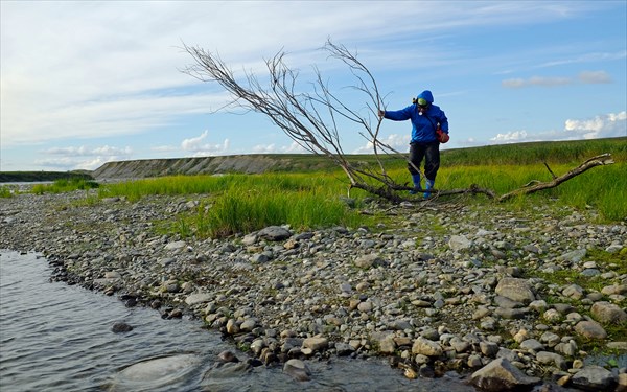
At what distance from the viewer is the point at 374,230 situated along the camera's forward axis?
9359 millimetres

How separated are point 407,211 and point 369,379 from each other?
7.28 m

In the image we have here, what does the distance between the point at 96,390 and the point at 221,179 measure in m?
16.7

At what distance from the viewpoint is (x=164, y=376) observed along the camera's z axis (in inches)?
181

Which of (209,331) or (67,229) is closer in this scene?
(209,331)

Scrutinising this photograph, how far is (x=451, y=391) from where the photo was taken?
400cm

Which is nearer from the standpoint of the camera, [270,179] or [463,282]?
[463,282]

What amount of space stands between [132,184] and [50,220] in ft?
22.2

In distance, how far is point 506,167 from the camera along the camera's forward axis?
1919cm

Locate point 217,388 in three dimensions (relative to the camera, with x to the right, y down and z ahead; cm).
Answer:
(-78, 157, 433)

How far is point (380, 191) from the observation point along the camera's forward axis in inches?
427

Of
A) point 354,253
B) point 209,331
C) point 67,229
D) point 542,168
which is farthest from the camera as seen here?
point 542,168

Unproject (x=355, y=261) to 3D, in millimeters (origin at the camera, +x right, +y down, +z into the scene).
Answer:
(567, 882, 7113)

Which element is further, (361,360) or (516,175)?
(516,175)

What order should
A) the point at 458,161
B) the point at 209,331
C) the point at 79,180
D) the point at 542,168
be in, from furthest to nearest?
the point at 79,180
the point at 458,161
the point at 542,168
the point at 209,331

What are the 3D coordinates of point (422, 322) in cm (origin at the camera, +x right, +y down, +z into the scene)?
(106, 123, 515)

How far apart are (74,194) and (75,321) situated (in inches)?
916

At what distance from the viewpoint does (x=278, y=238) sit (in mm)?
9086

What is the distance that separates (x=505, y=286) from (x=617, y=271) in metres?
1.49

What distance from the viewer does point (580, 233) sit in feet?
25.1

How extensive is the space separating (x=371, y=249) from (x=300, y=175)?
1625cm

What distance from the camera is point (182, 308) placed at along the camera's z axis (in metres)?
6.48

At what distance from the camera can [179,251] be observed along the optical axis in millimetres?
9391
